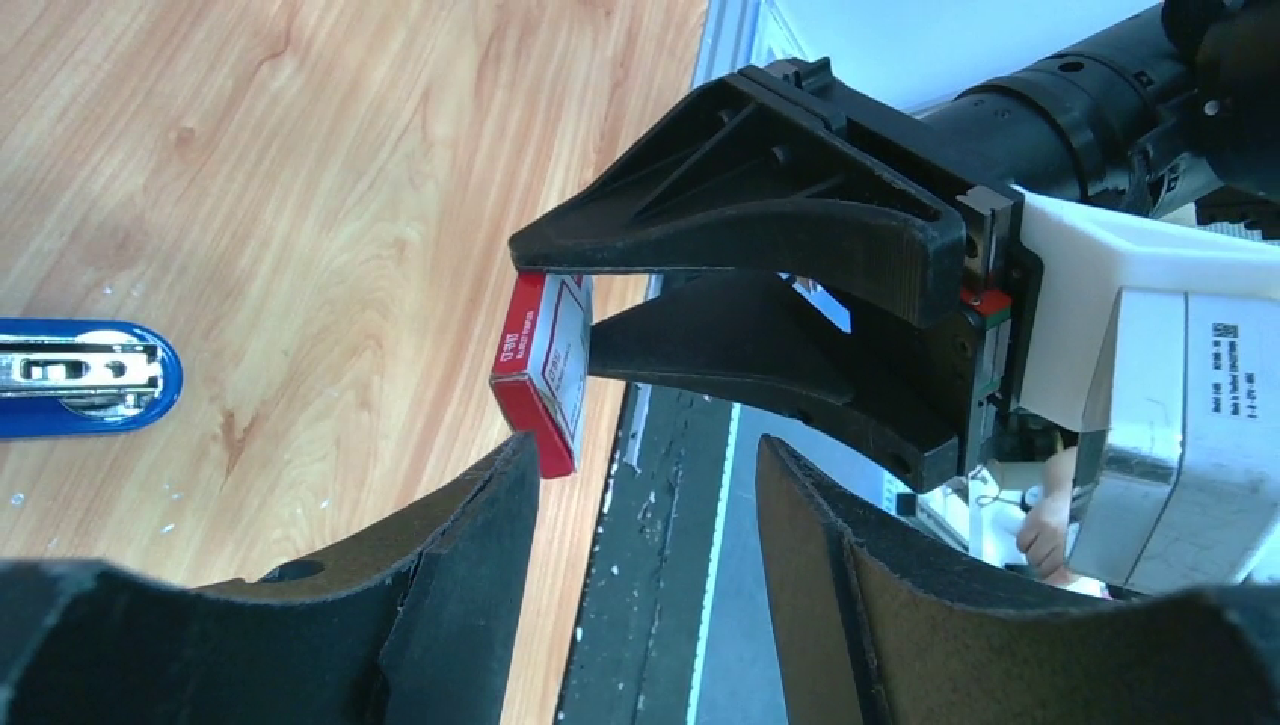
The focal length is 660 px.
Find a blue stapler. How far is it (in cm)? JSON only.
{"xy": [91, 373], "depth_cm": 19.3}
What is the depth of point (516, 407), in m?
0.161
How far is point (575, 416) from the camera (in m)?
0.179
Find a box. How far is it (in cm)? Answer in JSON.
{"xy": [544, 343], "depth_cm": 16.7}
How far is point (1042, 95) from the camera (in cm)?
16.3
